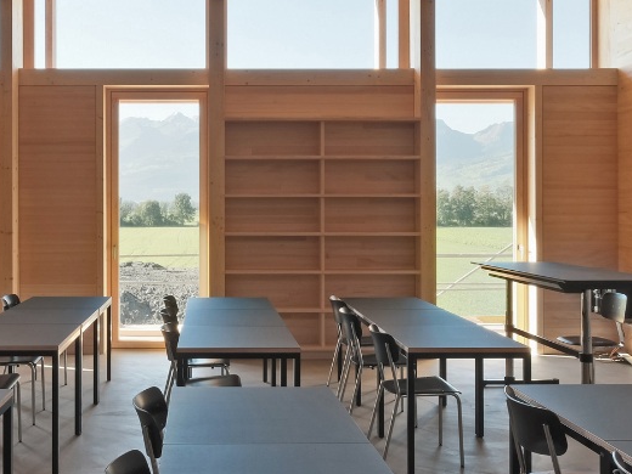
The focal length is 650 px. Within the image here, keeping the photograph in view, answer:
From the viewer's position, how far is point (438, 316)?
5.53m

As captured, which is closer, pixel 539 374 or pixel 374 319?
pixel 374 319

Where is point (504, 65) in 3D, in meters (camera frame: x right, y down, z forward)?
(2.23, -2.09, 8.12)

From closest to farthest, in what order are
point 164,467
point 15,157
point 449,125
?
point 164,467, point 15,157, point 449,125

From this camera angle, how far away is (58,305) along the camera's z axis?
5.68 meters

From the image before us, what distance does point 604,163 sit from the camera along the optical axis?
8.18 m

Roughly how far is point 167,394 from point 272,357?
1.76 meters

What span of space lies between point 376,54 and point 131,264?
13.0 feet

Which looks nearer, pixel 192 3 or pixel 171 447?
pixel 171 447

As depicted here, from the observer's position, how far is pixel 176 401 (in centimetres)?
303

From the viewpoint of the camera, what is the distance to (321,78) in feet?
25.2

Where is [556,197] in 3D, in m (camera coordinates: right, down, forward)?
(2.77, -0.48, 8.12)

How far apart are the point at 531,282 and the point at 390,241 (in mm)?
2487

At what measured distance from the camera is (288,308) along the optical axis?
7694mm

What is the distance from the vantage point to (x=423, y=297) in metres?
7.61

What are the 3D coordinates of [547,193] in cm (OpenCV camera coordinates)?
(267, -53, 810)

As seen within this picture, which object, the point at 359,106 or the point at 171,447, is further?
the point at 359,106

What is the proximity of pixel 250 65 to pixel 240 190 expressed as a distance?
5.00ft

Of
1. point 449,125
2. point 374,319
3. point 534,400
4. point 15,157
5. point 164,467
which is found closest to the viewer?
point 164,467

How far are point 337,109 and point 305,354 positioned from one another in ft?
9.53

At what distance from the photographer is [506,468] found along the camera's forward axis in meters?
4.53

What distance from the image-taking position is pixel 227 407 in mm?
2947

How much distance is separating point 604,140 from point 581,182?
570mm
